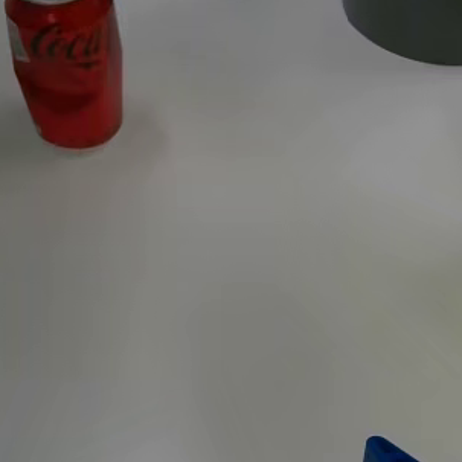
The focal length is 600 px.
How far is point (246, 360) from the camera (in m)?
0.350
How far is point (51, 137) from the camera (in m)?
0.429
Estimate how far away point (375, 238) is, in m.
0.398
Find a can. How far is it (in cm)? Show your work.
Location: (64, 49)
Edges: (13, 57), (120, 40)
Apparent span = √((120 - 13)² + (57 - 40)²) = 108 px
Actual span ≈ 6.9 cm
Distance from the camera = focal length · actual span / apparent span = 600 · 6.9 / 108 = 38.3 cm
